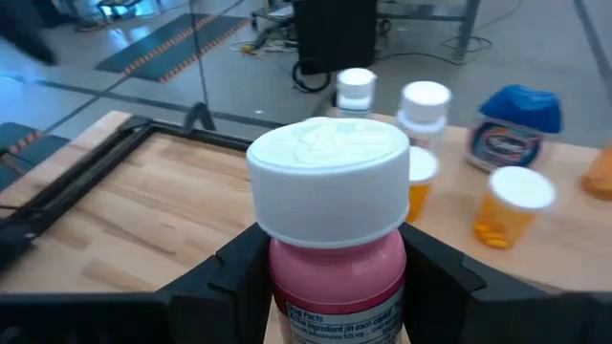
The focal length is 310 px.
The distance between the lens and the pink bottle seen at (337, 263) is 71 millimeters.
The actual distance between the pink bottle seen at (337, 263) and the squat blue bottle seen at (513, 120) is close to 298 millimeters.
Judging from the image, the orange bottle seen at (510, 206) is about 75 millimeters long.
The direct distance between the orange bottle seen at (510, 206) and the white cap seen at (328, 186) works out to 239 millimeters.
